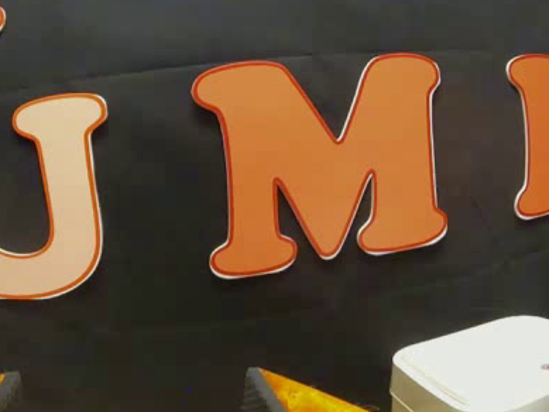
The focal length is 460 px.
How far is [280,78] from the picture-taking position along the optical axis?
603 millimetres

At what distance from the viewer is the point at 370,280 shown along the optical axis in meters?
0.667

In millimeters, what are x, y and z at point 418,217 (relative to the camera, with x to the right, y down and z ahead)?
(221, 22, 665)

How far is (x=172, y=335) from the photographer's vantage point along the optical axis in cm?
59.6

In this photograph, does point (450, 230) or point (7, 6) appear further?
point (450, 230)

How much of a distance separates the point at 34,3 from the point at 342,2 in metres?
0.458

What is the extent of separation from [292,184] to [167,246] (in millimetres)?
193

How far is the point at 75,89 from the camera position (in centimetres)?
53.2

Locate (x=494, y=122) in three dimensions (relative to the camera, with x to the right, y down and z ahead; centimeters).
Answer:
(38.0, -14.6, 68.7)

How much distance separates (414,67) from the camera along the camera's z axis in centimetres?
65.5

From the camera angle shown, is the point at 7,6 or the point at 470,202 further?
the point at 470,202

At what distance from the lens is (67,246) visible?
0.542 meters

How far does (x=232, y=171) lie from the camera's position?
1.943ft

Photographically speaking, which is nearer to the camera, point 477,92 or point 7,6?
point 7,6

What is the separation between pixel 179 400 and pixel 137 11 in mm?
641

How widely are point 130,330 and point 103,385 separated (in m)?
0.113

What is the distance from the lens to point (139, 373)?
590 mm

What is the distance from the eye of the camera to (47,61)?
518mm

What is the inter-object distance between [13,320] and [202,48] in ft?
1.663

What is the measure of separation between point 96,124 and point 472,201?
574mm

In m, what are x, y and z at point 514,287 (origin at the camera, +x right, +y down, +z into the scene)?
(0.444, 0.162, 0.724)
